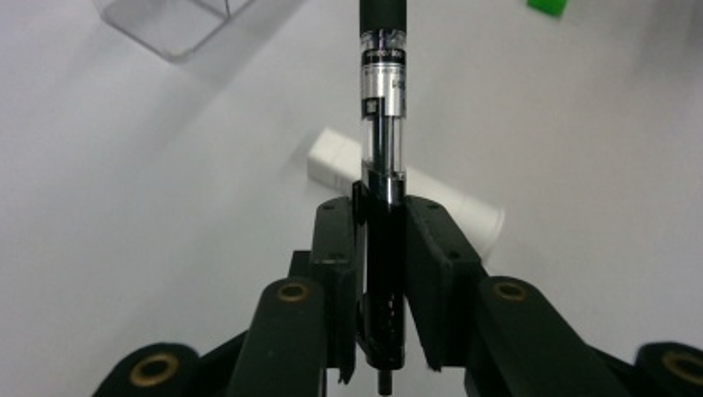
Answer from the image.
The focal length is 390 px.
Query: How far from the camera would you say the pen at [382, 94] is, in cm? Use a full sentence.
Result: Measured from the camera, the pen at [382, 94] is 7.8cm away.
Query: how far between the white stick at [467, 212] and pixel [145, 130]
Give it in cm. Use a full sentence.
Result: The estimated distance from pixel [145, 130] to the white stick at [467, 212] is 15.6cm.
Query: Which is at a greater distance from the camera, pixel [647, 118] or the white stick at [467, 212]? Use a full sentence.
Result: Of pixel [647, 118] and the white stick at [467, 212], the one with the larger depth is pixel [647, 118].
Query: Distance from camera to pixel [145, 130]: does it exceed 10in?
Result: no
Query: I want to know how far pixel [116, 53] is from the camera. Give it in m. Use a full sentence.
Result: The range from the camera to pixel [116, 53] is 0.205m.
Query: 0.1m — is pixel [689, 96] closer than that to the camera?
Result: no
